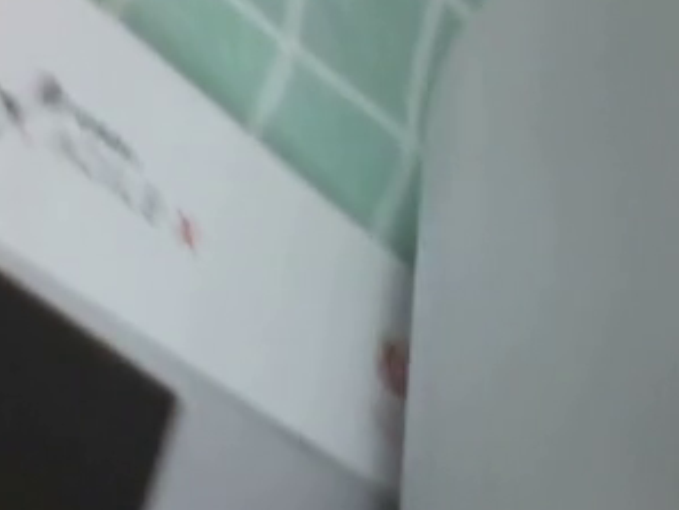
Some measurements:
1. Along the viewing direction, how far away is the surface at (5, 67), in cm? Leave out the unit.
27.7
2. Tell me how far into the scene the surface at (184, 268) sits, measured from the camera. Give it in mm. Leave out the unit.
298
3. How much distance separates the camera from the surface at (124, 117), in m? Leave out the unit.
0.297
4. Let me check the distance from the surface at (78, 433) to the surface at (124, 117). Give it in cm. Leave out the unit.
7.2
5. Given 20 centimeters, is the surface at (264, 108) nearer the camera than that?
no
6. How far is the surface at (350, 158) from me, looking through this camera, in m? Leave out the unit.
0.349
